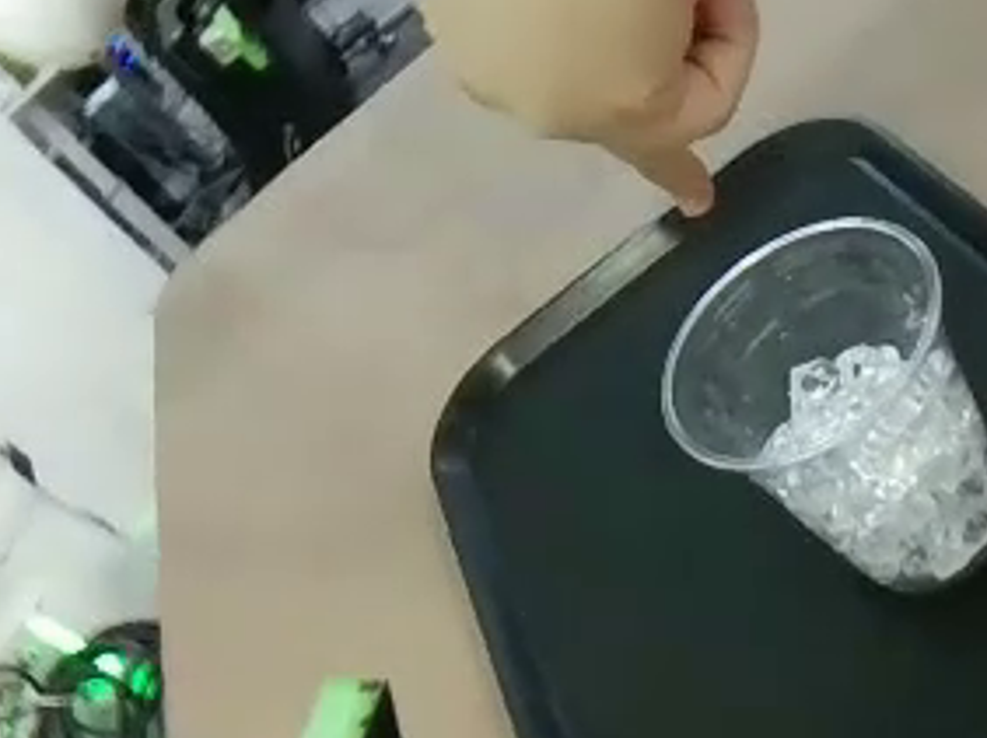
| the cup at 813,382 - width (millimeters) | 82 |
| depth of the cup at 813,382 (millimeters) | 408 |
